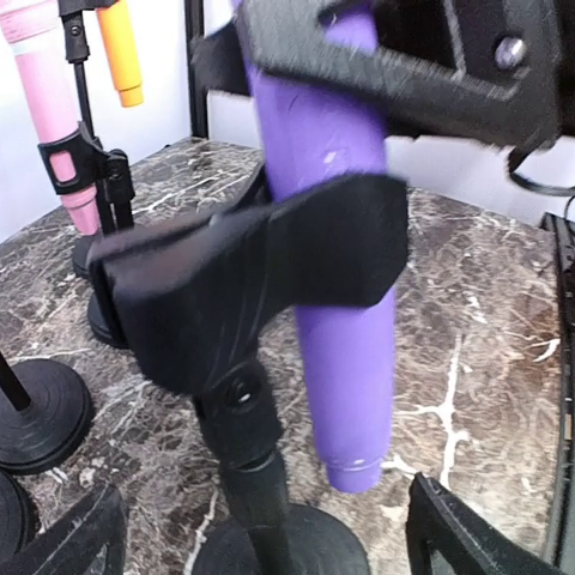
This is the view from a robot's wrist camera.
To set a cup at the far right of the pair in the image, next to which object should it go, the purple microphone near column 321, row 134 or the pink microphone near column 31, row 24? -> The purple microphone
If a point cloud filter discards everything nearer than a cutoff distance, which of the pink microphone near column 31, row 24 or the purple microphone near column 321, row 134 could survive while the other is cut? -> The pink microphone
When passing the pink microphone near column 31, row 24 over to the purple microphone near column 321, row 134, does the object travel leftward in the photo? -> No
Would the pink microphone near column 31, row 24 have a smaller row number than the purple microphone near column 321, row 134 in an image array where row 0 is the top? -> Yes
